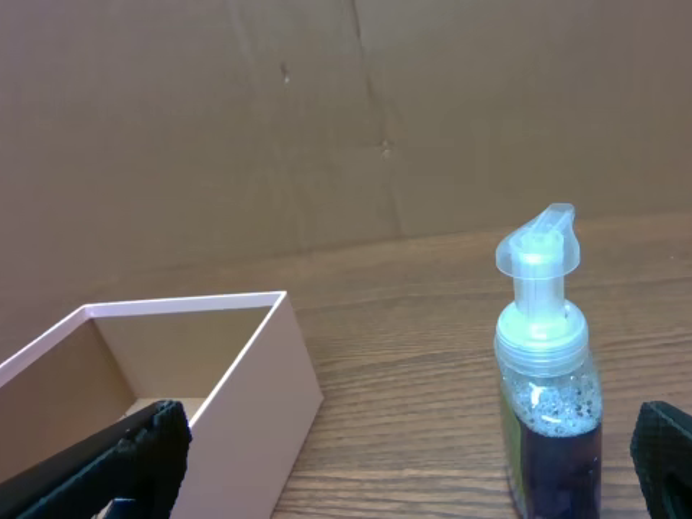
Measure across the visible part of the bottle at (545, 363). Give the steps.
Physical size ≈ 4.1 cm
Opposite edges: (499, 368), (591, 359)
Size in the image = √((591 - 499)² + (368 - 359)²) = 92 px
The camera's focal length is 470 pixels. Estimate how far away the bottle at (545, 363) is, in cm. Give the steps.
Depth = focal length × physical size / size in the image = 470 × 4.1 / 92 = 20.9 cm
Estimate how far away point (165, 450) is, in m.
0.088
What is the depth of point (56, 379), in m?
0.349
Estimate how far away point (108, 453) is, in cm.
7.2
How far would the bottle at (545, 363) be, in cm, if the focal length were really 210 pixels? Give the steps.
Depth = focal length × physical size / size in the image = 210 × 4.1 / 92 = 9.4 cm
